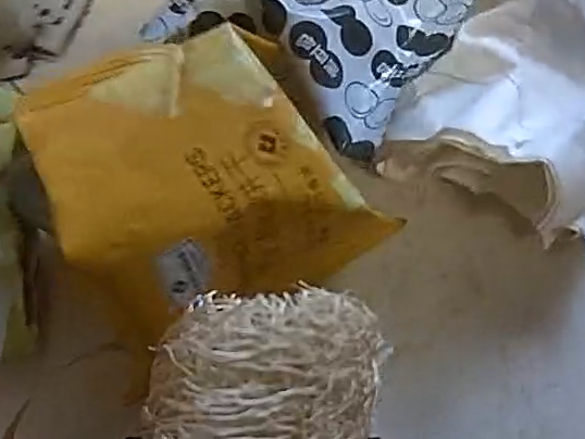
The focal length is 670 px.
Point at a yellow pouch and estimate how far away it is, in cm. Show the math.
Pixel: (185, 179)
Edges: (54, 227), (312, 132)
Span in the image = sqrt((312 - 54)^2 + (227 - 132)^2) = 275 px
Physical span ≈ 4.9 cm
Depth = focal length * physical span / span in the image = 670 * 4.9 / 275 = 11.9 cm
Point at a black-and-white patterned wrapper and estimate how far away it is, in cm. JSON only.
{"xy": [360, 42], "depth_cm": 14.6}
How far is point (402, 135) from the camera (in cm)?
14.1
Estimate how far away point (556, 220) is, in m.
0.15
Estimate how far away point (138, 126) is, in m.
0.12
